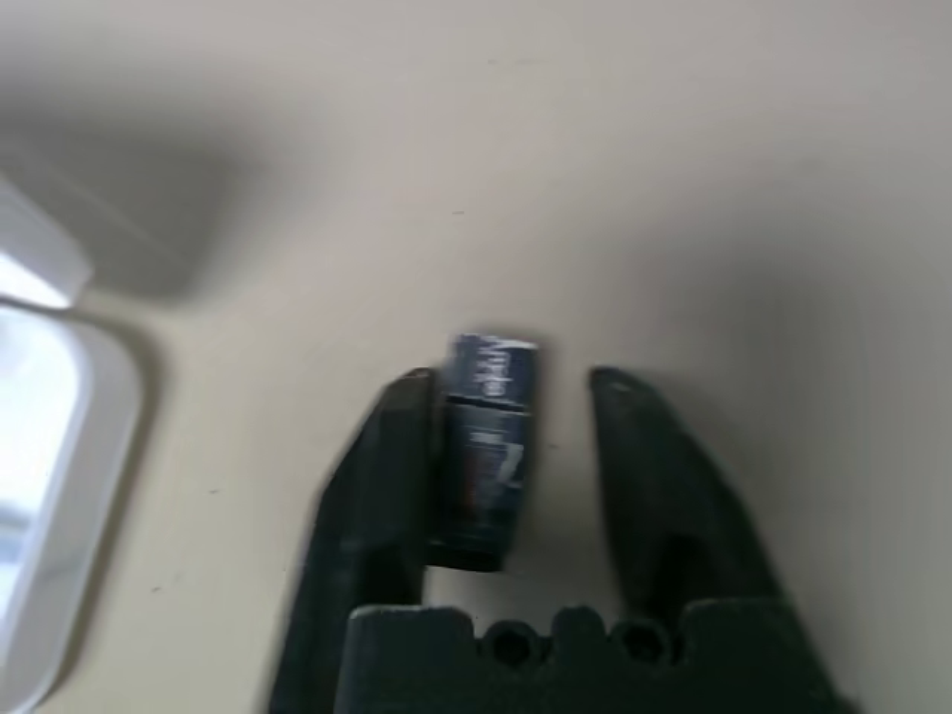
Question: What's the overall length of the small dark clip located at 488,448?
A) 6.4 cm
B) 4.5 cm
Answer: B) 4.5 cm

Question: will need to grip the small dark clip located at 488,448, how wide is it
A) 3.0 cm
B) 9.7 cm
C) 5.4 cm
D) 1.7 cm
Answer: D) 1.7 cm

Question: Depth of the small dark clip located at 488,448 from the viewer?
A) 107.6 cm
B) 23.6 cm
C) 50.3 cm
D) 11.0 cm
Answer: D) 11.0 cm

